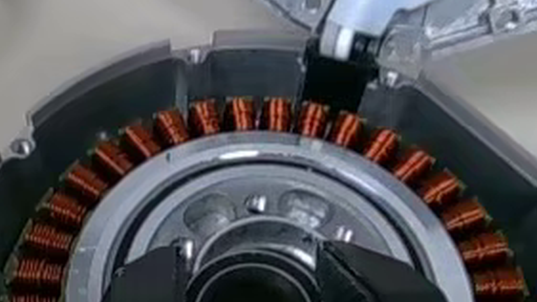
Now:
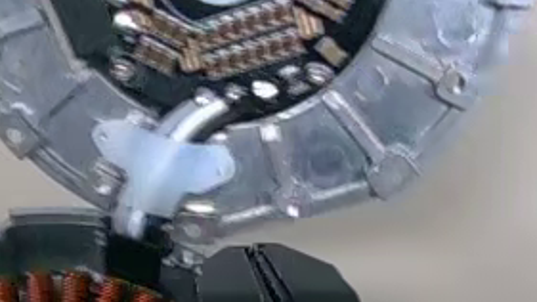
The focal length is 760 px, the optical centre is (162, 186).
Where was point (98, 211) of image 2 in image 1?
[304, 32]
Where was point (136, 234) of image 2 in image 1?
[343, 54]
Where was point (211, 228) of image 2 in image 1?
[420, 48]
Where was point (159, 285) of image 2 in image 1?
[361, 111]
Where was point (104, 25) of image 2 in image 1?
out of view
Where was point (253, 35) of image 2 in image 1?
out of view
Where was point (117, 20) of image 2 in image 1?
out of view
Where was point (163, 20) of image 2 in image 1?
out of view
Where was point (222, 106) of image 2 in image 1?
out of view
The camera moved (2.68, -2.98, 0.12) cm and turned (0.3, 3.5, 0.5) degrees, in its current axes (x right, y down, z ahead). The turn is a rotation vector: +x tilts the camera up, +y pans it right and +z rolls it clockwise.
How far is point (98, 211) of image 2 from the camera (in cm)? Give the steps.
In image 1: (304, 32)
Lens distortion: small
With the camera's turn undone = (304, 32) rotated by (-0.3, -3.5, -0.5) degrees = (255, 37)
Disparity in y = 37 - 211 = -174 px
Pixels from centre = 37 - 186 = -149 px
Depth = (focal length * move down - pixels from centre * move ahead) / disparity = (760 * (-2.98) - (-149) * 0.12) / (-174) = (-2264.8 - (-17.88)) / (-174) = -2246.92 / (-174) = 12.9 cm
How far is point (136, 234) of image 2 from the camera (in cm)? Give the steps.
In image 1: (343, 54)
Lens distortion: small
With the camera's turn undone = (343, 54) rotated by (-0.3, -3.5, -0.5) degrees = (293, 58)
Disparity in y = 58 - 234 = -176 px
Pixels from centre = 58 - 186 = -128 px
Depth = (focal length * move down - pixels from centre * move ahead) / disparity = (760 * (-2.98) - (-128) * 0.12) / (-176) = (-2264.8 - (-15.36)) / (-176) = -2249.44 / (-176) = 12.8 cm
